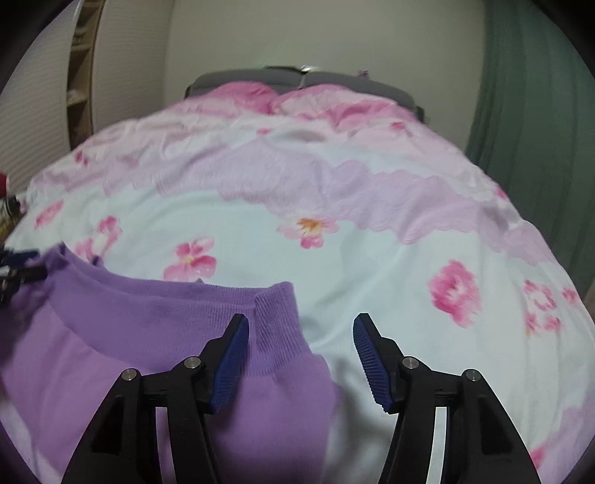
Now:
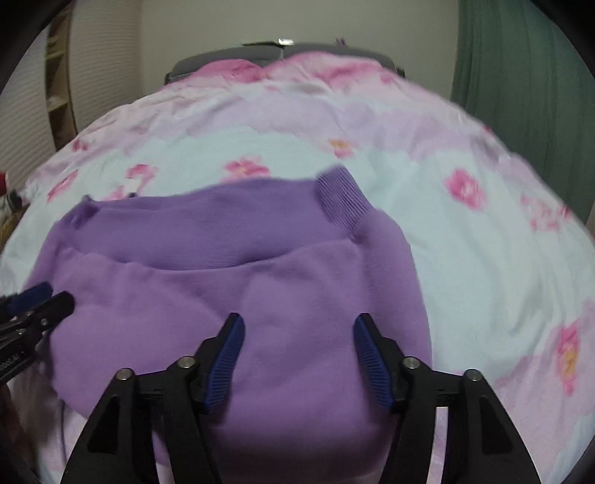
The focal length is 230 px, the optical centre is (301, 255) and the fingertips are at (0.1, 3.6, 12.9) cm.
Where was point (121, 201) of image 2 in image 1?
[84, 265]
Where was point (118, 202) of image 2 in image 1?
[82, 264]
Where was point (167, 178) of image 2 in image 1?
[125, 246]
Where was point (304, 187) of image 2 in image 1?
[243, 302]
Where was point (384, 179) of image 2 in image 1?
[354, 276]
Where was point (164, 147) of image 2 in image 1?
[133, 202]
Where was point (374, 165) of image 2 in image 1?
[346, 257]
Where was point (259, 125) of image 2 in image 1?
[229, 190]
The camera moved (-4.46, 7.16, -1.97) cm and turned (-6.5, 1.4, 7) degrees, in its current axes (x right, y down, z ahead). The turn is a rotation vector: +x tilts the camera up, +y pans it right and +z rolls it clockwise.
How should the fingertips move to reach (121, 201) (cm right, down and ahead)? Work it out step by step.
Same point in image 1: (84, 265)
Lens distortion: too large to triangulate
Estimated depth: about 16.7 cm
Right of the camera: about -17.4 cm
Down from the camera: about -5.2 cm
Offset = (right, down, depth) - fingertips = (-17.4, -5.2, 16.7) - (0.1, 3.6, 12.9) = (-17.5, -8.8, 3.8) cm
Between the fingers? no
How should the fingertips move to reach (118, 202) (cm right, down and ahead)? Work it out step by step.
Same point in image 1: (82, 264)
Lens distortion: too large to triangulate
Estimated depth: about 16.7 cm
Right of the camera: about -17.9 cm
Down from the camera: about -5.2 cm
Offset = (right, down, depth) - fingertips = (-17.9, -5.2, 16.7) - (0.1, 3.6, 12.9) = (-18.0, -8.8, 3.8) cm
Between the fingers? no
